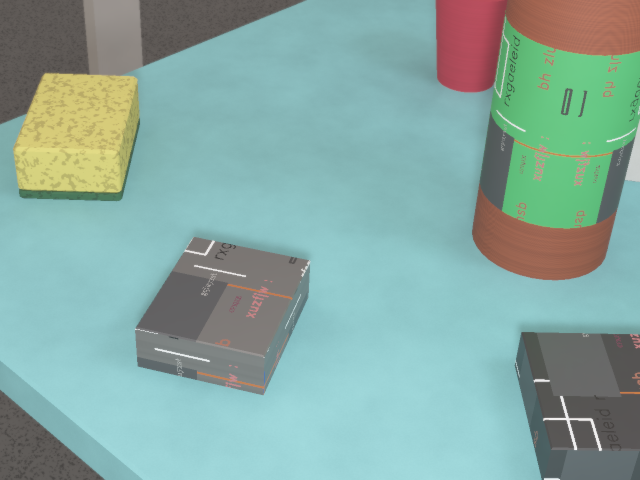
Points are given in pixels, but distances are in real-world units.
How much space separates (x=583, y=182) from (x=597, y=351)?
107 mm

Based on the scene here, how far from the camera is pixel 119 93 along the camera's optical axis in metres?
0.780

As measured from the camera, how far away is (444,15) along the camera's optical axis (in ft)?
2.803

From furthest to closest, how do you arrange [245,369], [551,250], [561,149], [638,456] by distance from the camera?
[551,250] > [561,149] > [245,369] > [638,456]

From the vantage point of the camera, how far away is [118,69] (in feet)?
8.557

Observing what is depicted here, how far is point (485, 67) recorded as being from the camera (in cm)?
87.3

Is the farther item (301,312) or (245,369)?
(301,312)

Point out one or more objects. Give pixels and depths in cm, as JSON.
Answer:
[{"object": "box", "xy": [224, 315], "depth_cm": 60.8}]

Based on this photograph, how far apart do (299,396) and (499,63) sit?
227 millimetres

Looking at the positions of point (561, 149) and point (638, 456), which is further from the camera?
point (561, 149)

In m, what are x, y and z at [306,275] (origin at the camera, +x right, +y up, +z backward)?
(-0.008, -0.021, -0.650)

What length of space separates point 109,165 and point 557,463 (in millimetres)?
347

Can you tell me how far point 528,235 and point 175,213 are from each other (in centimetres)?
23.0

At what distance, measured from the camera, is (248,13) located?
10.473 feet

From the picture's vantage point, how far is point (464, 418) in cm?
59.4

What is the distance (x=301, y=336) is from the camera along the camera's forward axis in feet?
2.103

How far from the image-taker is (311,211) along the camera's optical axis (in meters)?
0.743

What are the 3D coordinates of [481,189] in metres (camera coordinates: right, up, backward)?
(0.102, 0.032, -0.701)
